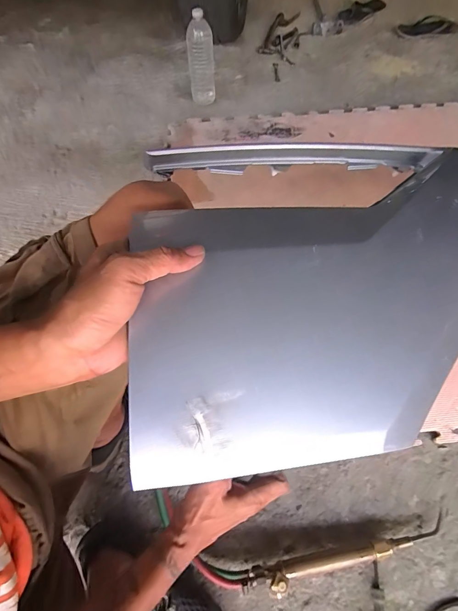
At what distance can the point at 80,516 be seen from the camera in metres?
0.576

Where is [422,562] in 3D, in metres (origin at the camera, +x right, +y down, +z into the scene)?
(0.322, 0.428, 0.549)

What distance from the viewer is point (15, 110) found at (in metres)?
1.207

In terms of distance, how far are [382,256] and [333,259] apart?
4.8 centimetres

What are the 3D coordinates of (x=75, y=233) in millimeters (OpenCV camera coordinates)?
(-156, -73, 335)

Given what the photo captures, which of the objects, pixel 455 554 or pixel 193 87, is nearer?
pixel 455 554

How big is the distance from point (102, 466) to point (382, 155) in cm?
64.4

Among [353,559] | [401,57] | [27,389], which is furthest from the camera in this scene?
[401,57]

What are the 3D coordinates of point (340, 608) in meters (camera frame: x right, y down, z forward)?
(0.176, 0.476, 0.520)

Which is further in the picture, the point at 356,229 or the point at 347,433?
the point at 356,229

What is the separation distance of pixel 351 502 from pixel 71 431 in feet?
1.620

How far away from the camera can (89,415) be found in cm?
41.0

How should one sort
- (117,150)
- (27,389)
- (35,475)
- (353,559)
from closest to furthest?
(27,389) → (35,475) → (353,559) → (117,150)

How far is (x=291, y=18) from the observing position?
147.2 cm

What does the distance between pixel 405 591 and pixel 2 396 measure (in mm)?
663

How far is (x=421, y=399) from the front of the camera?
0.279m

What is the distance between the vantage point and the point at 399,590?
0.533 m

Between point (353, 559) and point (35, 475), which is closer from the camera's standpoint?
point (35, 475)

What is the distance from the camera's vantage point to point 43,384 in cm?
23.7

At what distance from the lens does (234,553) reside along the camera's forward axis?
553 millimetres

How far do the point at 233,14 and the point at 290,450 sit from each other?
1.591 meters

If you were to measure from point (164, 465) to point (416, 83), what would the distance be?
1.589m

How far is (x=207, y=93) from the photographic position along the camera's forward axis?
1139 millimetres
